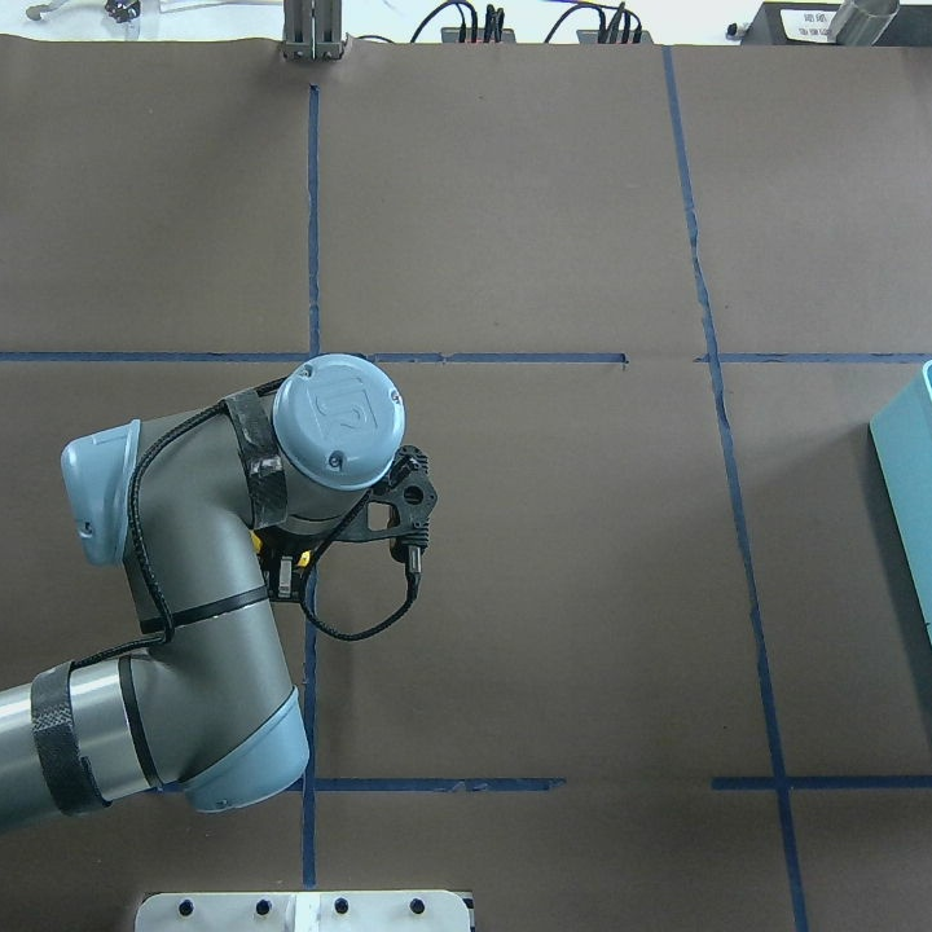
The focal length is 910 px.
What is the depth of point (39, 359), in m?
0.896
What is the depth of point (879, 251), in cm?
94.6
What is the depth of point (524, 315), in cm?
91.8
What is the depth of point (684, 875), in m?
0.734
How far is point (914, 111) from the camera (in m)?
1.018
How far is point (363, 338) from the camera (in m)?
0.904
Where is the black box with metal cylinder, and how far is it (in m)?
(807, 22), 1.099 m
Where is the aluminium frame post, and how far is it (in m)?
(311, 30), 0.992 m
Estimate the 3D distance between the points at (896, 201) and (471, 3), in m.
0.550
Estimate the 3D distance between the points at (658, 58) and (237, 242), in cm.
53.3
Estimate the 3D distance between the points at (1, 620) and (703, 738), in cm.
61.7
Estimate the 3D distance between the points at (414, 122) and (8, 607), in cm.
66.4
